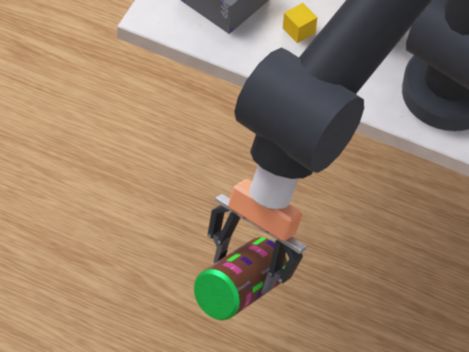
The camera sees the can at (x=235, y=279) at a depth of 205 cm.
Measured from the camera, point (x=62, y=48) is 335 cm away.
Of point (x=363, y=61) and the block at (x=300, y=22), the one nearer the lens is point (x=363, y=61).
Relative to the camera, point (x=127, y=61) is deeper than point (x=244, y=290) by 128 cm.
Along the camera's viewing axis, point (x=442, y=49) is 227 cm out.
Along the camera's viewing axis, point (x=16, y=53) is 333 cm out.
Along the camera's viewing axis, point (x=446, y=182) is 320 cm out.
